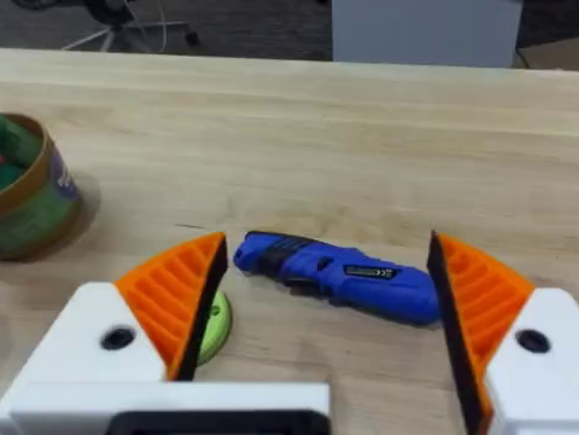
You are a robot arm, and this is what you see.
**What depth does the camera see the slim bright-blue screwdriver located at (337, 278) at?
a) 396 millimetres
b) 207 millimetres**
a) 396 millimetres

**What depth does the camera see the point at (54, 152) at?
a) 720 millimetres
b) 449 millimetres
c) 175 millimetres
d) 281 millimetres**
b) 449 millimetres

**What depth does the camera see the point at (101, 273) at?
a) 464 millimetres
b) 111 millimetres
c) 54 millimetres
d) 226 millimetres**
a) 464 millimetres

